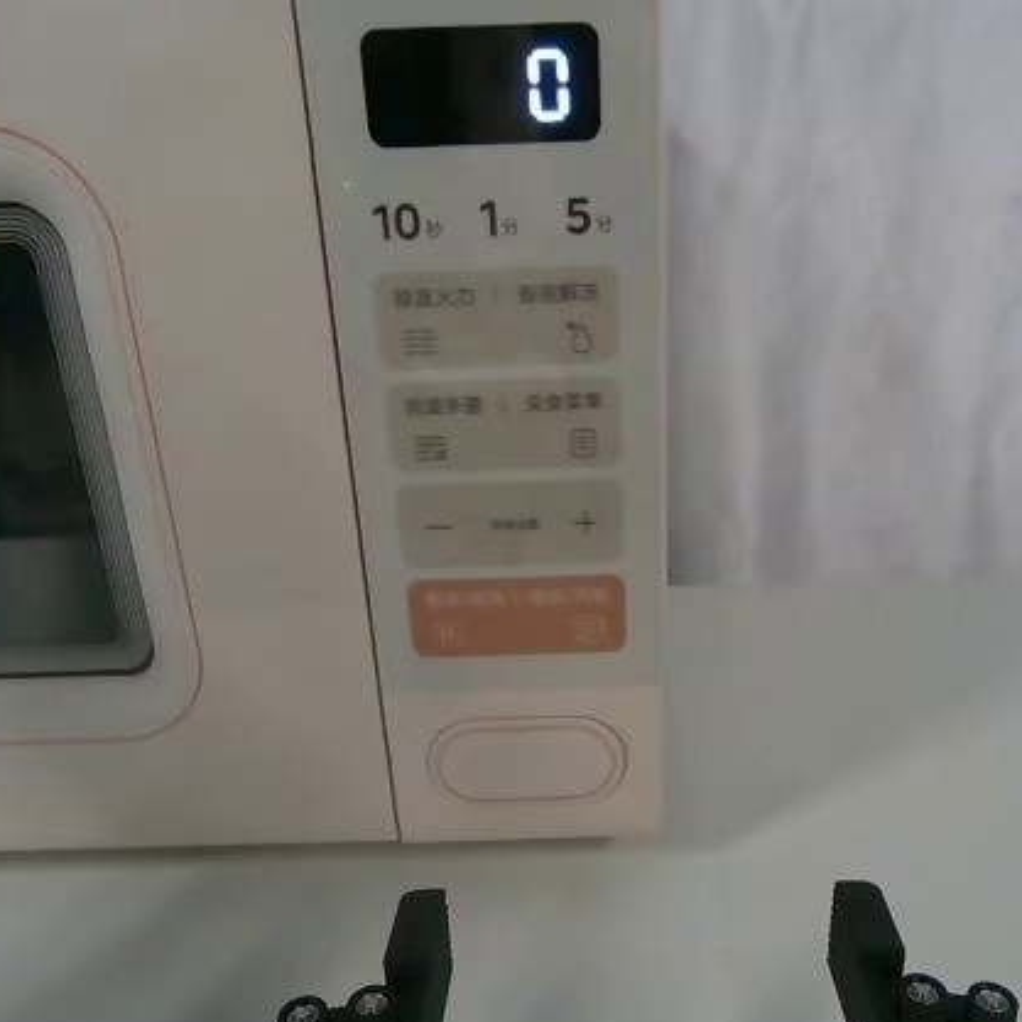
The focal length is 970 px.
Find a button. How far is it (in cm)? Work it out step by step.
Location: (484, 758)
Edge pixels: (430, 759), (626, 759)
Size in the image = 626 - 430 = 196 px
Physical size ≈ 5.6 cm
Depth = focal length × physical size / size in the image = 970 × 5.6 / 196 = 27.7 cm
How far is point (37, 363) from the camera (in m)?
0.24
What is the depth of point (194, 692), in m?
0.27
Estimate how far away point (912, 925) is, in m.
0.28
